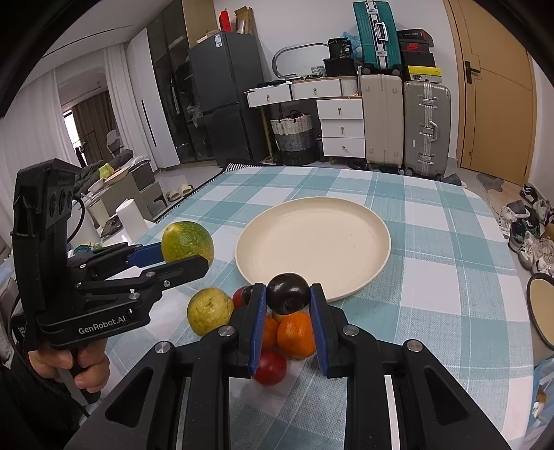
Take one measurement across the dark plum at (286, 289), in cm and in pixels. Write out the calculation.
Physical size ~ 2.4 cm
Endpoints: (284, 273), (291, 313)
Size in the image = sqrt((291 - 284)**2 + (313 - 273)**2) = 41 px
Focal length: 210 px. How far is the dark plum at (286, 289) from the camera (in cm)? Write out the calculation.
Distance from the camera = focal length * physical size / size in the image = 210 * 2.4 / 41 = 12.3 cm
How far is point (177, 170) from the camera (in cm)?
281.1
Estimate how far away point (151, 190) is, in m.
1.546
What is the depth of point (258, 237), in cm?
32.1
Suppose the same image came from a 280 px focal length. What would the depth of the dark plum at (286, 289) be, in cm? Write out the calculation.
Distance from the camera = focal length * physical size / size in the image = 280 * 2.4 / 41 = 16.4 cm
